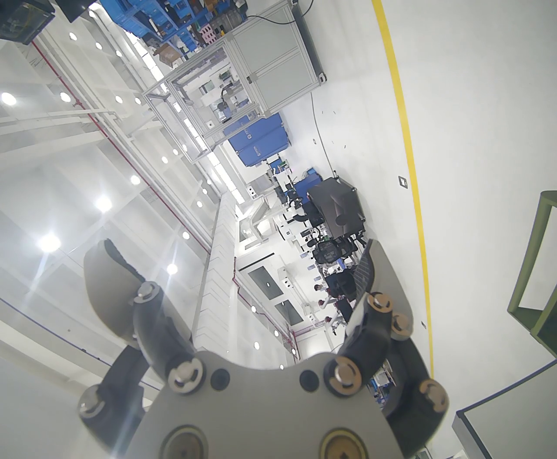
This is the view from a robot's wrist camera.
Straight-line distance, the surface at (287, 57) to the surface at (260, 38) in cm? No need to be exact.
31

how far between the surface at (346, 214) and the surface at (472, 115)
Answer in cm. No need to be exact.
243

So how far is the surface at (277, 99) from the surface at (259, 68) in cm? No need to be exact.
34

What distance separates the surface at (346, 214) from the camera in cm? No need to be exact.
314

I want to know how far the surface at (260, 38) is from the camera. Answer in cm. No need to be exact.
187

